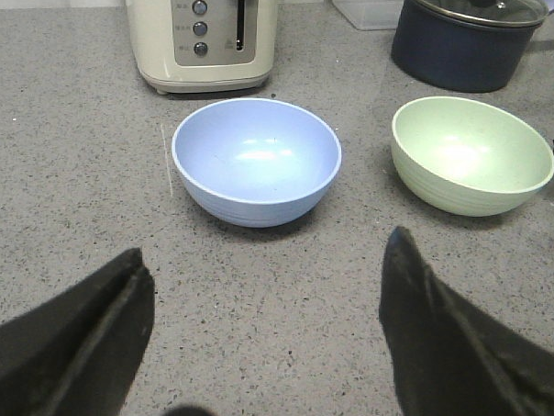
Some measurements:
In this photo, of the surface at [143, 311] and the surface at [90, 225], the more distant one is the surface at [90, 225].
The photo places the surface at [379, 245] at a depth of 36.3 centimetres.
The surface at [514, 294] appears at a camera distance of 33.9 centimetres.
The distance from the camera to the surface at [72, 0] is 62.3 centimetres.
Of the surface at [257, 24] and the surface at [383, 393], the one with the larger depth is the surface at [257, 24].
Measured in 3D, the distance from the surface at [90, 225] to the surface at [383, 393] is 24.1 centimetres.
